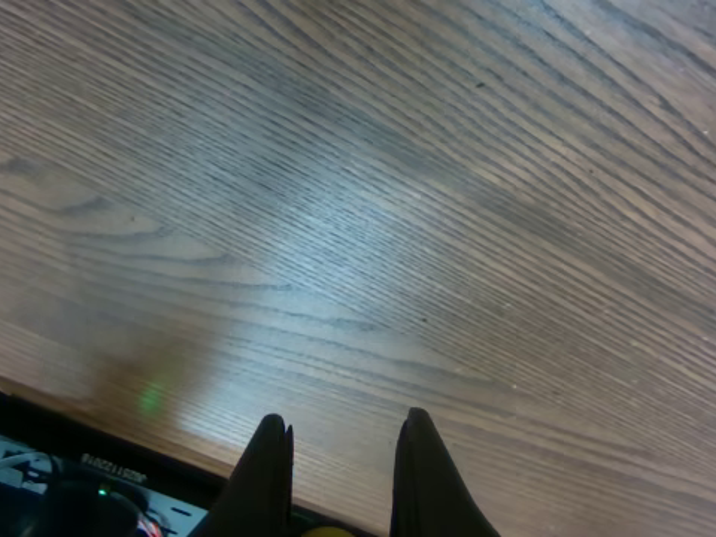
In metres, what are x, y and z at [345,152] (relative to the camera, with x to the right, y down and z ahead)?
(-0.005, -0.045, 0.187)

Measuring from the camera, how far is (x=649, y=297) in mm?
217

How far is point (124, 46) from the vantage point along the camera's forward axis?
0.554 feet

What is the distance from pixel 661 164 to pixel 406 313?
0.118 metres

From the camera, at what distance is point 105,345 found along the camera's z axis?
0.902 feet

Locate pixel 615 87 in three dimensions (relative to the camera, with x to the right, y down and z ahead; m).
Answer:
(0.085, -0.060, 0.165)

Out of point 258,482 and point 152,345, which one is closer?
point 258,482

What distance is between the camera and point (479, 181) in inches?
7.47

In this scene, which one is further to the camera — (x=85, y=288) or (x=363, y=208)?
(x=85, y=288)

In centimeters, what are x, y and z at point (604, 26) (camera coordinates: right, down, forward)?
(7.6, -7.5, 15.4)

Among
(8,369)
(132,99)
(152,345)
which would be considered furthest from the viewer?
(8,369)

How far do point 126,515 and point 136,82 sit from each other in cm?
29.7

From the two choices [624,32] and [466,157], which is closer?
[624,32]

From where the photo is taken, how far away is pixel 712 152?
176 millimetres

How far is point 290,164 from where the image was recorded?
193mm

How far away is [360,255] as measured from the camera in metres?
0.217

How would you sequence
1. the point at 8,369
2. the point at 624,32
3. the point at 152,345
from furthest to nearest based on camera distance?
the point at 8,369 > the point at 152,345 > the point at 624,32

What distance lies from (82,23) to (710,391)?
321 millimetres

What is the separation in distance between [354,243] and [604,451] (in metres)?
0.200

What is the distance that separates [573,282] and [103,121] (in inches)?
8.17

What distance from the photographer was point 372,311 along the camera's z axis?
23.7 cm

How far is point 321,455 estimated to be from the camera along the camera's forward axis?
1.062 ft

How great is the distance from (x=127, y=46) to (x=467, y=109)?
0.406 feet
